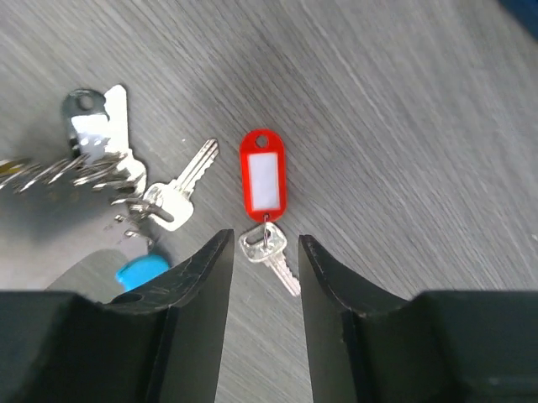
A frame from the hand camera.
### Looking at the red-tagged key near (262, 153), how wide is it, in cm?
2.1 cm

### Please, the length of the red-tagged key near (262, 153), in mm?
47 mm

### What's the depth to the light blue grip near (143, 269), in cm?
16.8 cm

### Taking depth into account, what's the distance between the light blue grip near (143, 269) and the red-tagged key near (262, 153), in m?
0.085 m

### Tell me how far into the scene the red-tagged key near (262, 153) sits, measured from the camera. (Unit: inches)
6.3 in

